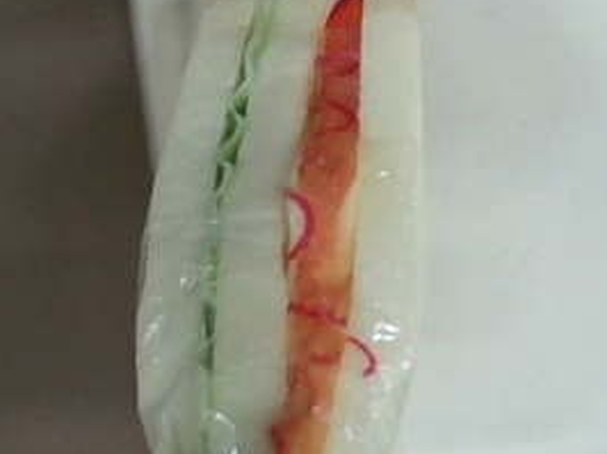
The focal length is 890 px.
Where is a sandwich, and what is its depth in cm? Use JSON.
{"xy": [284, 284], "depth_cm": 14.2}
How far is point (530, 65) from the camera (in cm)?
25.3
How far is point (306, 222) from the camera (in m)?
0.148
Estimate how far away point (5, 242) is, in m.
0.260
